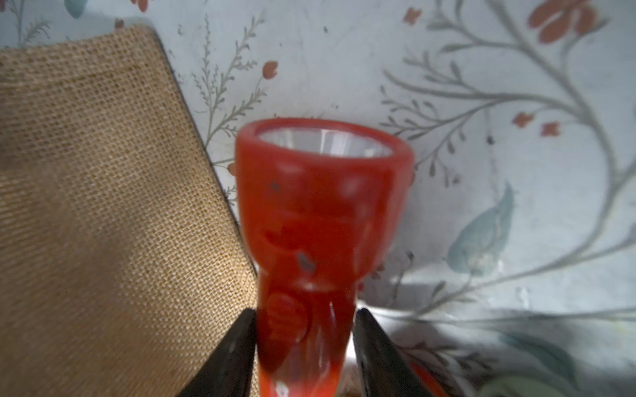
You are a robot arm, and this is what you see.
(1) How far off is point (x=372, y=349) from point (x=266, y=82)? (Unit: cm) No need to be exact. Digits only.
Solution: 10
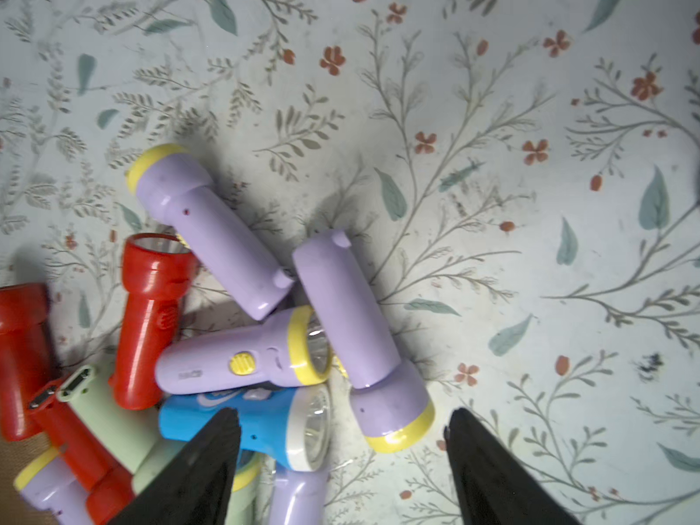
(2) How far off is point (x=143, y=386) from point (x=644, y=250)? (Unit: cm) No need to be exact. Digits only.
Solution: 33
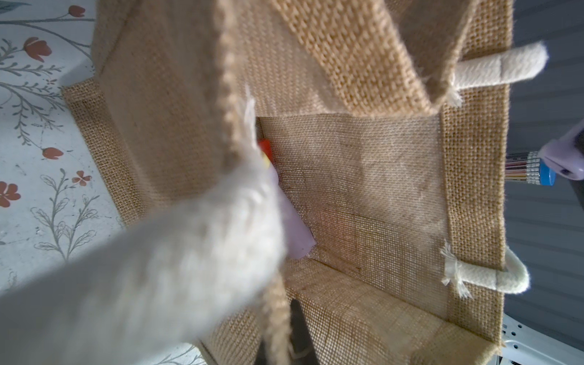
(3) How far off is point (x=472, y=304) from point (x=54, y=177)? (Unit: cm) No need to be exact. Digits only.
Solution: 34
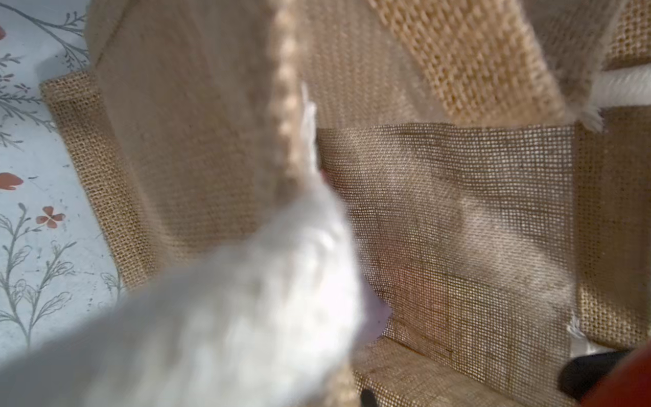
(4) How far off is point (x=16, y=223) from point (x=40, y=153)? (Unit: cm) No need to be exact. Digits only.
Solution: 4
